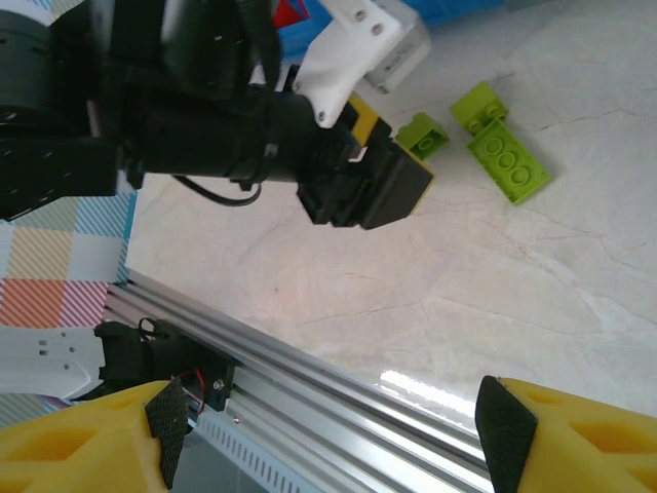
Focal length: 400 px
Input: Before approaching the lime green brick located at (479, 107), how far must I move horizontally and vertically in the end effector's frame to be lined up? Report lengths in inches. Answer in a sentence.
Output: The alignment correction needed for the lime green brick located at (479, 107) in the gripper frame is 4.5 inches to the right and 1.4 inches up.
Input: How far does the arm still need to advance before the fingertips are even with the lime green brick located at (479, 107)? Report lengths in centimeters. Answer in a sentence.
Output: Moving straight along its axis, the tool tip reaches the level of the lime green brick located at (479, 107) after 24.7 centimeters.
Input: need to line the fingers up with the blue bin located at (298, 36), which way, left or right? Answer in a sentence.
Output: The blue bin located at (298, 36) is positioned to the gripper's left.
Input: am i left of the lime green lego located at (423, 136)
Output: yes
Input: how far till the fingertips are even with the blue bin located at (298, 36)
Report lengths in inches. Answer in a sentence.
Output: Ignoring sideways offset, the blue bin located at (298, 36) is ahead of the fingertips along the gripper's axis by 15.4 inches.
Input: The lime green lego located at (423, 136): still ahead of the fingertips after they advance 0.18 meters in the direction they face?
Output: yes
